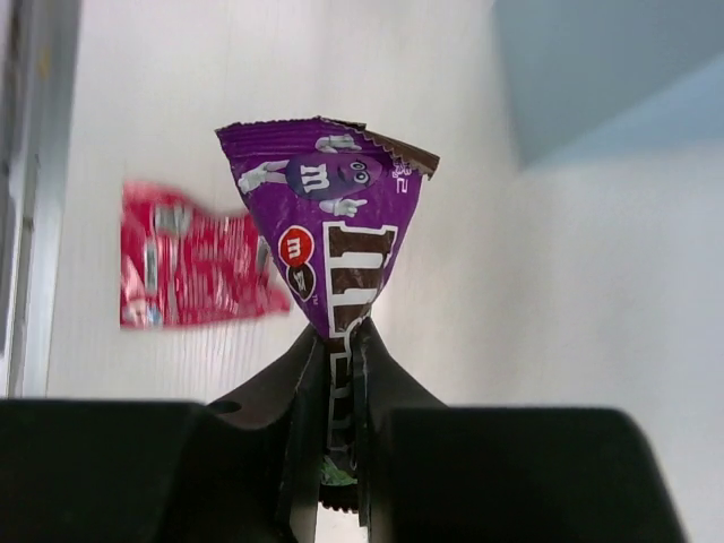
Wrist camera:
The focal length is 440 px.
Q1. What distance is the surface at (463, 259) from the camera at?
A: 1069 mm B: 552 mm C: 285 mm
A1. C

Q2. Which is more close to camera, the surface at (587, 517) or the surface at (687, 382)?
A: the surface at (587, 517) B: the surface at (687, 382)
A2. A

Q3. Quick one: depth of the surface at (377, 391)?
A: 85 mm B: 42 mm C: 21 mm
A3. A

